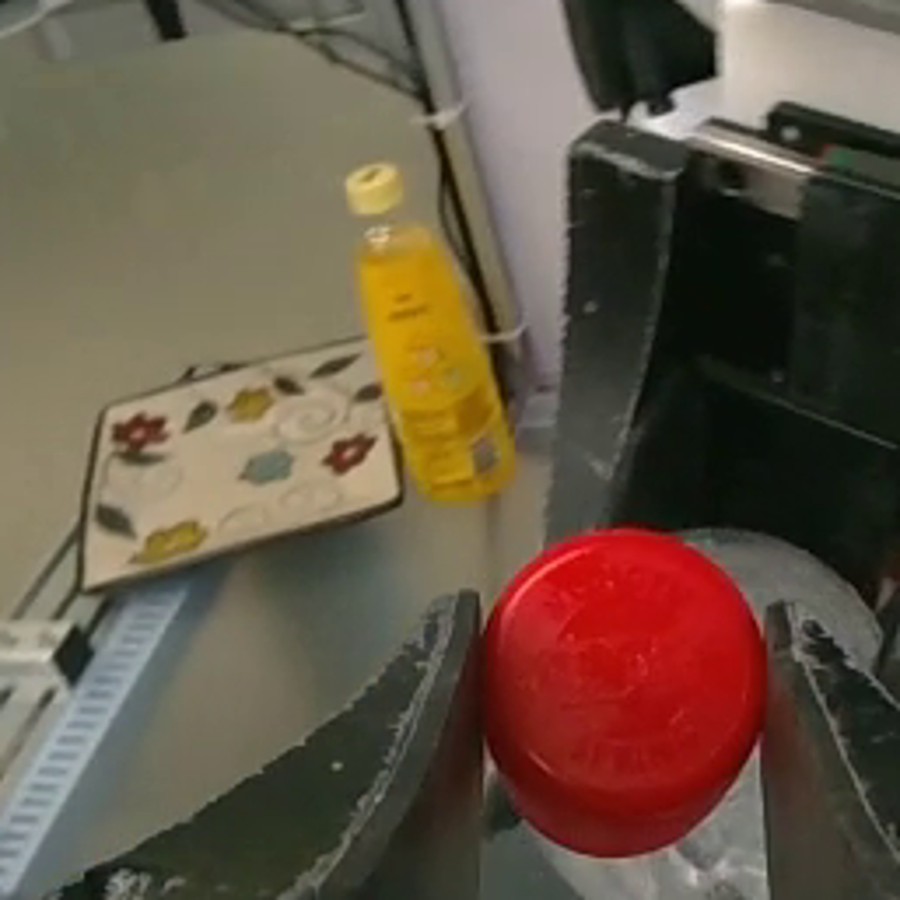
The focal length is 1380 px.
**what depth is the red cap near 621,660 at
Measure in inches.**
Approximately 5.5 in.

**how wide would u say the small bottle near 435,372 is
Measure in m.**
roughly 0.062 m

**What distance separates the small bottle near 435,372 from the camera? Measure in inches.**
I'd estimate 32.3 in.

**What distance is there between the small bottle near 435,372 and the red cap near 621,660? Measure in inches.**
About 27.3 in, straight-line.

